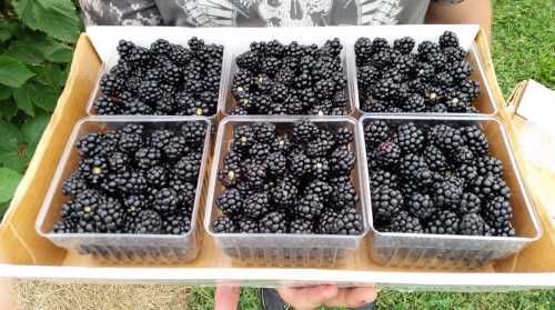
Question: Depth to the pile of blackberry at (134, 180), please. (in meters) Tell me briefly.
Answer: Measured from the camera, the pile of blackberry at (134, 180) is 0.478 m away.

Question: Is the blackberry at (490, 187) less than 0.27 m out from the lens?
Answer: No

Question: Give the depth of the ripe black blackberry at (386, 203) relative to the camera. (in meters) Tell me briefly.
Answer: The ripe black blackberry at (386, 203) has a depth from the camera of 0.459 m.

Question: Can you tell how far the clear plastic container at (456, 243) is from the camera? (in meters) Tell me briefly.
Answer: The estimated depth of the clear plastic container at (456, 243) from the camera is 0.448 m.

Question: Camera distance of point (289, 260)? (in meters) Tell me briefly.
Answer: The z-distance from the camera to point (289, 260) is 0.475 m.

